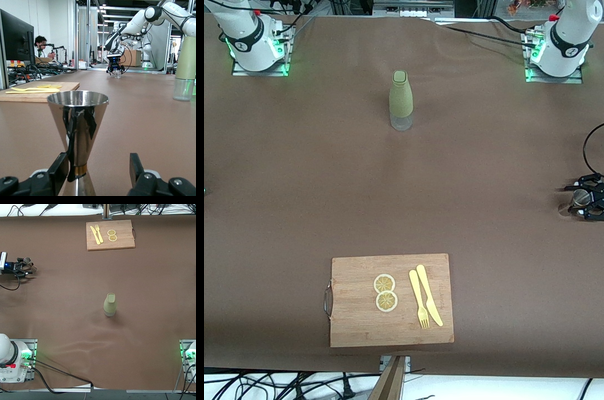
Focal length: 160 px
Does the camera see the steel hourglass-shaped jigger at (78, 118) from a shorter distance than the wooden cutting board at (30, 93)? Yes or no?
Yes.
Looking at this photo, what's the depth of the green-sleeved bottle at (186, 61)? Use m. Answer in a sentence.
The distance from the camera to the green-sleeved bottle at (186, 61) comes out to 0.559 metres.
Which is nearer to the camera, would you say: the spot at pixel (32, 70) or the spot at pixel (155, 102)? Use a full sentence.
Depth-wise, of the spot at pixel (32, 70) and the spot at pixel (155, 102), the nearer is the spot at pixel (155, 102).
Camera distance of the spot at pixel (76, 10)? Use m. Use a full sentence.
Seen from the camera, the spot at pixel (76, 10) lies at a depth of 1.678 metres.
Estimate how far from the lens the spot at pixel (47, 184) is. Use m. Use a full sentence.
The camera sees the spot at pixel (47, 184) at a depth of 0.102 metres.
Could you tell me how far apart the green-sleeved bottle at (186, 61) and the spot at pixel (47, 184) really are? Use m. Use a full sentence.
The distance separating the green-sleeved bottle at (186, 61) and the spot at pixel (47, 184) is roughly 0.611 metres.
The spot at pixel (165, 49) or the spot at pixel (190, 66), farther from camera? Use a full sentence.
From the camera's viewpoint, the farther of the spot at pixel (165, 49) and the spot at pixel (190, 66) is the spot at pixel (165, 49).
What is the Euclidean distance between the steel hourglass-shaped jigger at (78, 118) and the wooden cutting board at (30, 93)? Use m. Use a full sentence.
The actual distance between the steel hourglass-shaped jigger at (78, 118) and the wooden cutting board at (30, 93) is close to 0.524 metres.
